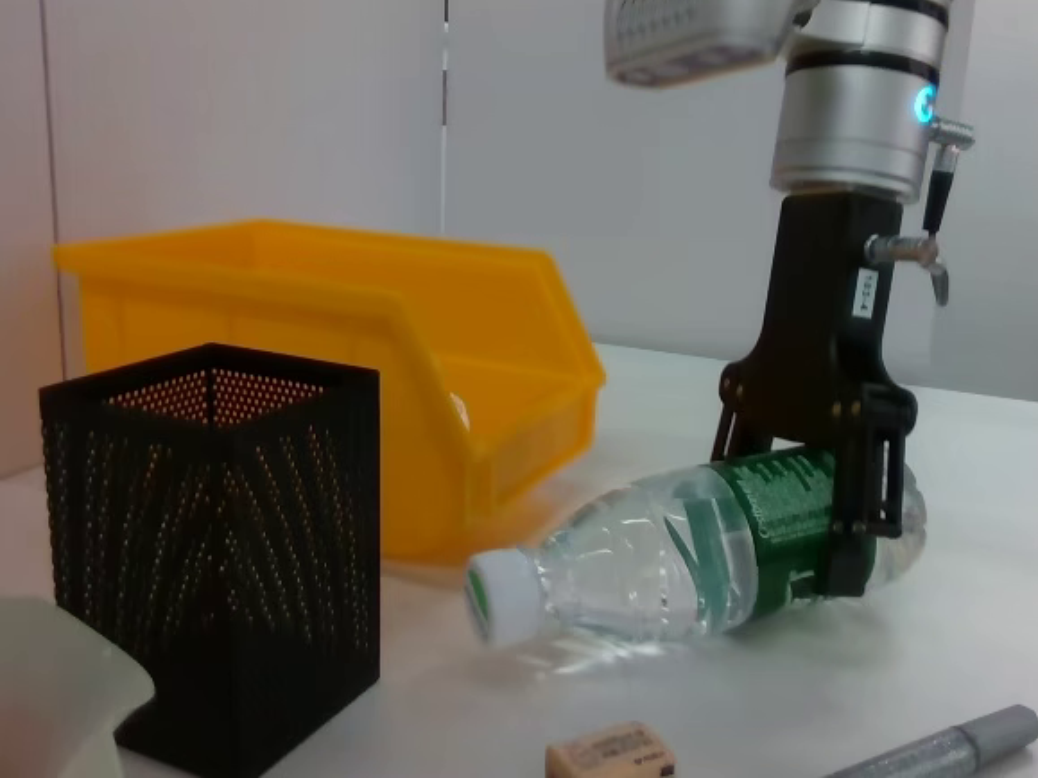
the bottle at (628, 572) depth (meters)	0.376
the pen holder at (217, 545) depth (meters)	0.303
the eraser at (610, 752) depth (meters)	0.325
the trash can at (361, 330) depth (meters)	0.439
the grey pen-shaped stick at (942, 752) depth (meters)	0.332
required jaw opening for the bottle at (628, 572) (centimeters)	5.7
